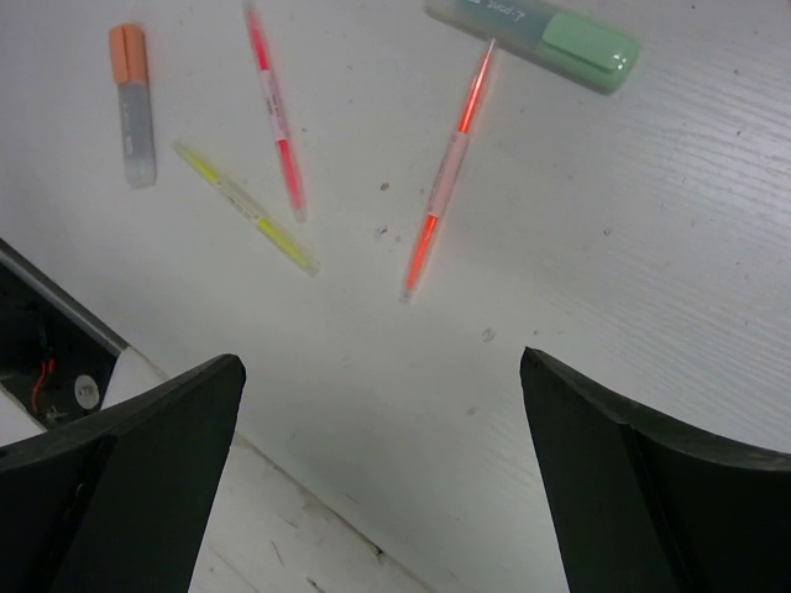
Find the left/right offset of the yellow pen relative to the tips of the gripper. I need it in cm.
The horizontal offset in the image from the tool tip to the yellow pen is 11.6 cm left.
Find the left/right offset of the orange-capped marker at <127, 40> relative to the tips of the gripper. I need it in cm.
The horizontal offset in the image from the tool tip to the orange-capped marker at <127, 40> is 19.3 cm left.
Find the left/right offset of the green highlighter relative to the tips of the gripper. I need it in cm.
The horizontal offset in the image from the tool tip to the green highlighter is 9.7 cm right.
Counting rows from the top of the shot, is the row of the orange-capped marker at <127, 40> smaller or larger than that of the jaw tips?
The row number is smaller for the orange-capped marker at <127, 40>.
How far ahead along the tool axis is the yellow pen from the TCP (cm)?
Looking down the gripper's axis, the fingertips are behind the yellow pen by 20.3 cm.
